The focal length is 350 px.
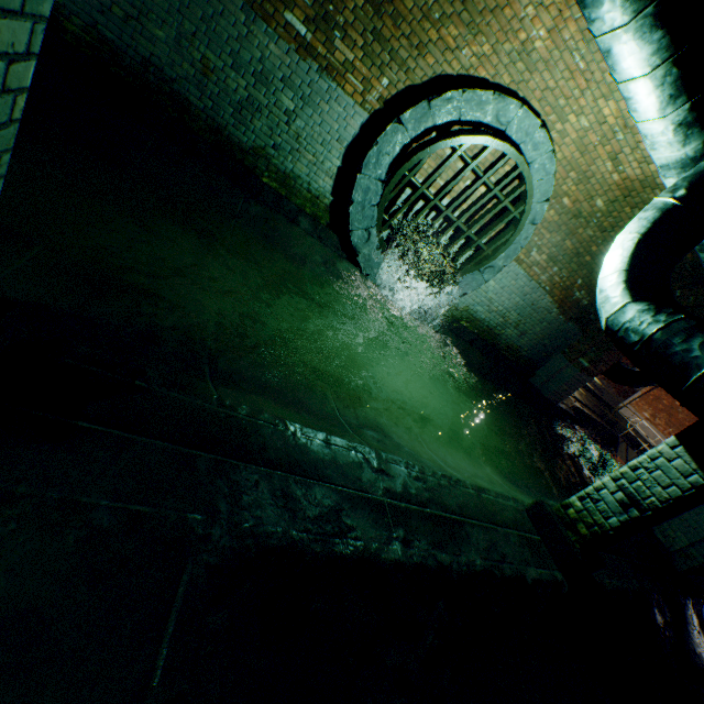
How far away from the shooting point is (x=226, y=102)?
4.70 meters

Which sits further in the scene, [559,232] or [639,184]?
[559,232]

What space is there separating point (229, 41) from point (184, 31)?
51cm

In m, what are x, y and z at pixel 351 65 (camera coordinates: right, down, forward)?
(-0.01, -3.79, 4.66)

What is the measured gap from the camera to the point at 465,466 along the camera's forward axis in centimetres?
414

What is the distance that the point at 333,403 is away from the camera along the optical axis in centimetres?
342

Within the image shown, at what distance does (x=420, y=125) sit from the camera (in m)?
5.00

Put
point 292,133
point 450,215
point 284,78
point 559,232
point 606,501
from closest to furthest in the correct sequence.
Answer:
point 606,501 → point 284,78 → point 292,133 → point 450,215 → point 559,232

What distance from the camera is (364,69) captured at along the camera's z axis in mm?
4707

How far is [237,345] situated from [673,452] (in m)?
3.96

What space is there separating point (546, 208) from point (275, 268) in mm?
4762

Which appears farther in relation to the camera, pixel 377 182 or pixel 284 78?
pixel 377 182

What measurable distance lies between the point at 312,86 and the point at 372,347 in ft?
12.1

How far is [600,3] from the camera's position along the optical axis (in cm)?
277

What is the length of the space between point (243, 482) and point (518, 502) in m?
3.25

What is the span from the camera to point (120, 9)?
3992mm

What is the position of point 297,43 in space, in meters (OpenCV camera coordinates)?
(-0.69, -3.89, 4.43)

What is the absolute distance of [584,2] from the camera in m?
2.82

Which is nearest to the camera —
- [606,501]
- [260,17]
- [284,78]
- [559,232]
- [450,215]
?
[606,501]

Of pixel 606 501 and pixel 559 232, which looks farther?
pixel 559 232

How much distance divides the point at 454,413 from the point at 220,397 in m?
4.55

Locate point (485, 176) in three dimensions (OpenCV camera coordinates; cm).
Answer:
(203, -267, 536)

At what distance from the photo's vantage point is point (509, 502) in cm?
368
